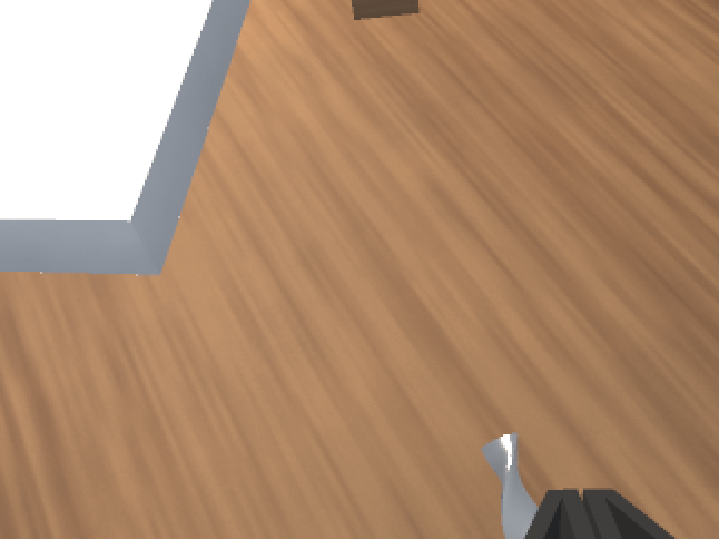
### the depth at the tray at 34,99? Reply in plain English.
12.5 inches from the camera.

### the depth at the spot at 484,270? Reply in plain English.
Roughly 9.8 inches from the viewpoint.

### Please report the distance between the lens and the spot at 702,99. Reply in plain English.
10.9 inches.

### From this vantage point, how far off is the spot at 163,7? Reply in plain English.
About 13.5 inches.

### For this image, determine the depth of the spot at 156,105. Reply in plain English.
The spot at 156,105 sits about 12.1 inches away.

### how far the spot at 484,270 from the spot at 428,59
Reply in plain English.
Around 3.9 inches.

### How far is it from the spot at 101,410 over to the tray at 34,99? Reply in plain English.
My estimate is 5.5 inches.

